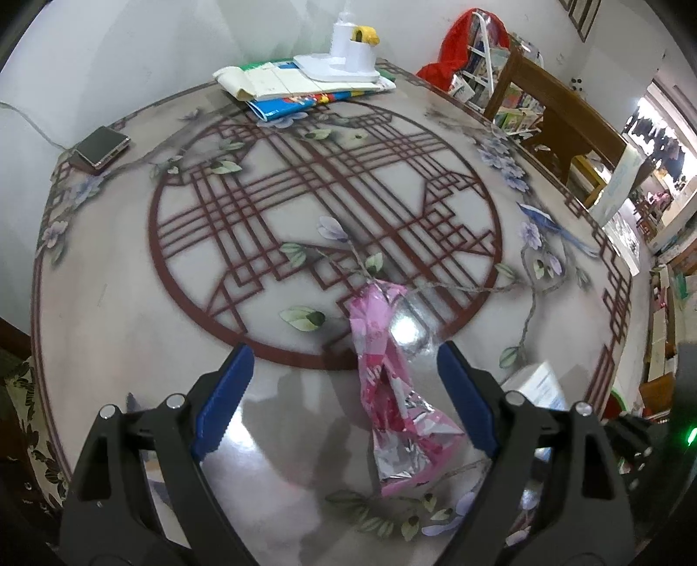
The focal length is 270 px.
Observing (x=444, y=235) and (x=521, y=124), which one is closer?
(x=444, y=235)

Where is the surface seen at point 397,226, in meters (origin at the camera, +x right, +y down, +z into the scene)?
(0.051, -0.048, 0.264)

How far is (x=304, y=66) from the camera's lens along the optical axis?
401 millimetres

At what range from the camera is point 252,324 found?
7.66 inches

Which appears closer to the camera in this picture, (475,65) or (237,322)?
(237,322)

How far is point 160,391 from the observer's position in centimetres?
15.4

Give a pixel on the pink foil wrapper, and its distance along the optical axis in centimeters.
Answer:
(394, 392), 15.5 centimeters

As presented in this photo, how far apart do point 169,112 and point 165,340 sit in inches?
16.81

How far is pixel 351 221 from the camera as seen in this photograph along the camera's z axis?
258 millimetres

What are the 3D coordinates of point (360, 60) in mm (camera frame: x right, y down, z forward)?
(24, -393, 379)

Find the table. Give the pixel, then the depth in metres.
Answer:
(130, 348), 0.163 metres

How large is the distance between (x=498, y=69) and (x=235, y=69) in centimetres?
98.1

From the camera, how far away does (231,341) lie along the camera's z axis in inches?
7.29

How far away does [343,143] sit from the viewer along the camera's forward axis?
0.327m

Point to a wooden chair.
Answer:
(553,109)

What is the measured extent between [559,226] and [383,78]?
438 millimetres

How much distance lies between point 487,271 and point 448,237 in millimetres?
55

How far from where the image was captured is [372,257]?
240mm

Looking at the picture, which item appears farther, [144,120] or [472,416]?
[144,120]

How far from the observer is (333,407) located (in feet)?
0.567
